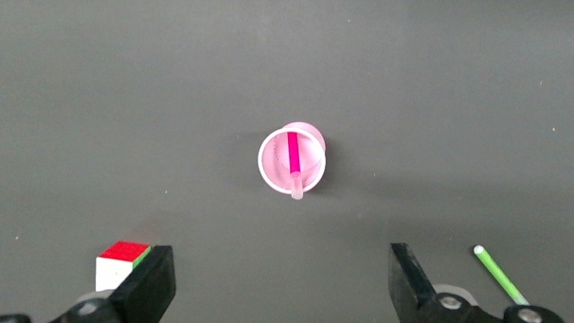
gap between jaw tips and the marker?
Around 35.2 cm, I'd say.
Robot self-check: advance 20 cm in gripper direction; still short of the cup?
yes
am I lined up on the cup to within 2 cm
no
